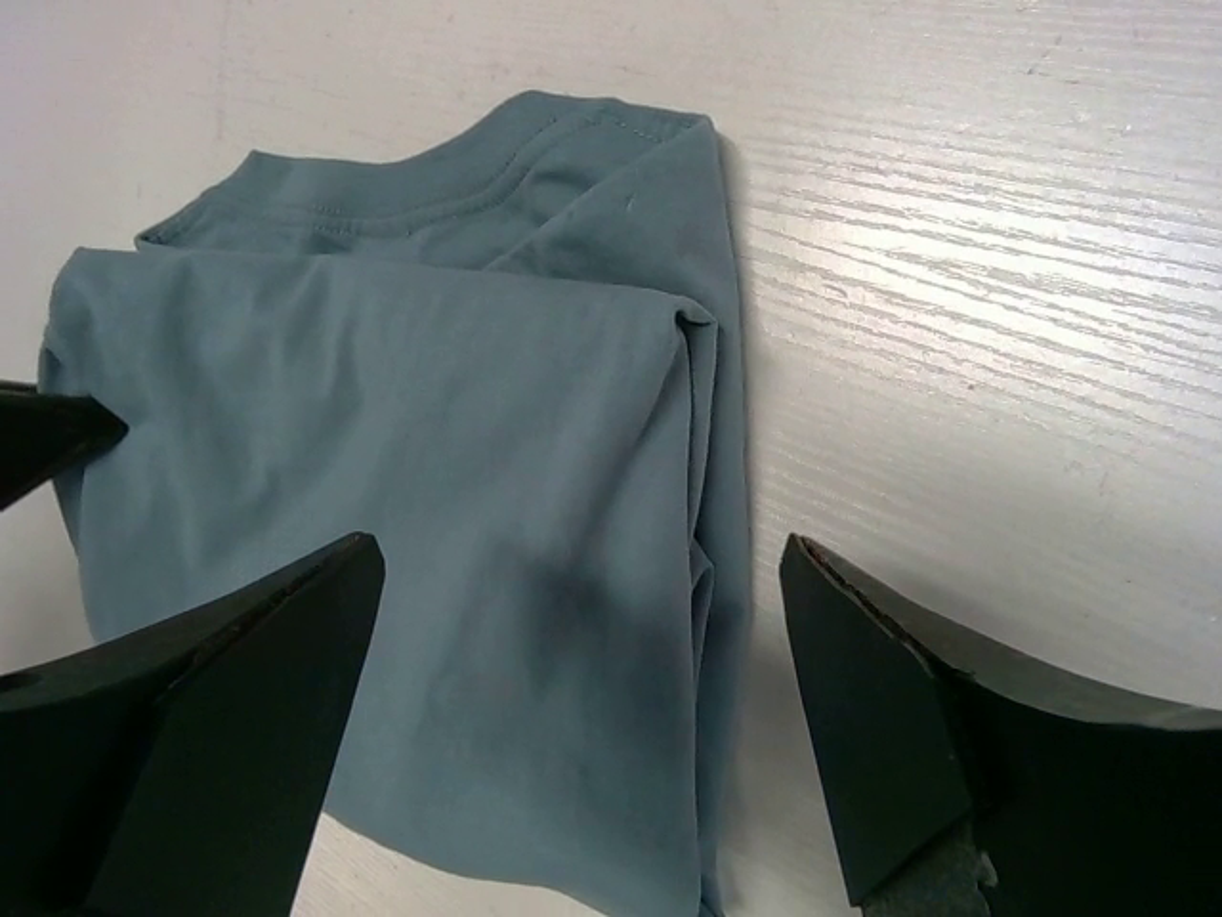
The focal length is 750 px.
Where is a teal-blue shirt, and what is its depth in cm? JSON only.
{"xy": [421, 459], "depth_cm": 23.1}
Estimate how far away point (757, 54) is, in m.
0.211
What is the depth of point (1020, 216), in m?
0.183
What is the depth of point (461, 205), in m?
0.262
